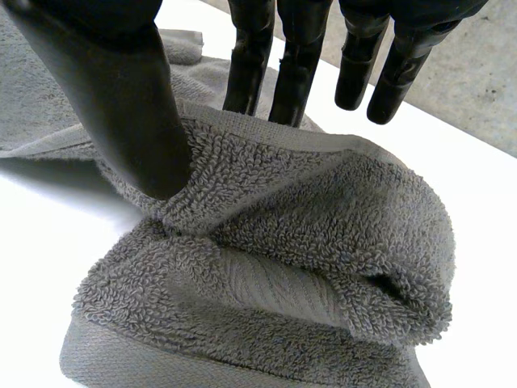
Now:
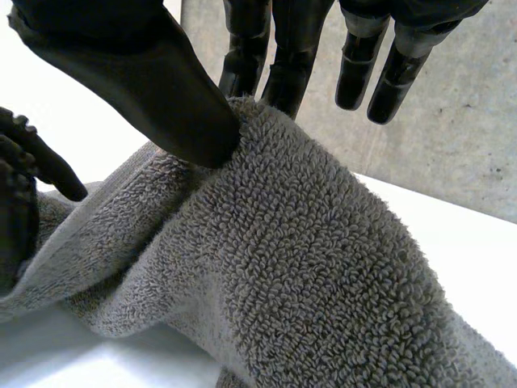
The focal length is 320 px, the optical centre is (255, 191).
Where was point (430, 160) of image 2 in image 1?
[432, 73]
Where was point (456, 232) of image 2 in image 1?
[434, 140]
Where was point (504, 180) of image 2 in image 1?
[495, 102]
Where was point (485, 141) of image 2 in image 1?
[491, 60]
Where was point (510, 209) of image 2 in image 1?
[491, 131]
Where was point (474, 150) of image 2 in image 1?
[477, 68]
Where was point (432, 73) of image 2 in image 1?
out of view
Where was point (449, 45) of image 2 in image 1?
out of view
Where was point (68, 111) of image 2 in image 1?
out of view
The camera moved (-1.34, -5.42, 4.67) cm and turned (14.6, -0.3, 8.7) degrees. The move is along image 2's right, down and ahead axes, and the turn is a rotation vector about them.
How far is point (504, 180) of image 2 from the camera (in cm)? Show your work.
Match in image 1: (495, 102)
Lens distortion: small
Corrected for the turn = (495, 102) rotated by (-14.6, 0.3, -8.7) degrees = (476, 152)
Parallax in x = 476 - 504 = -28 px
Pixels from centre = 476 - 255 = 221 px
Depth = (focal length × move right - pixels from centre × move ahead) / parallax = (320 × (-1.34) - 221 × 4.67) / (-28) = (-428.8 - 1032.07) / (-28) = -1460.87 / (-28) = 52.2 cm
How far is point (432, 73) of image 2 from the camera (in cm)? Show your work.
Match in image 1: out of view, so can't triangulate
Depth by eye ≈ 54.7 cm
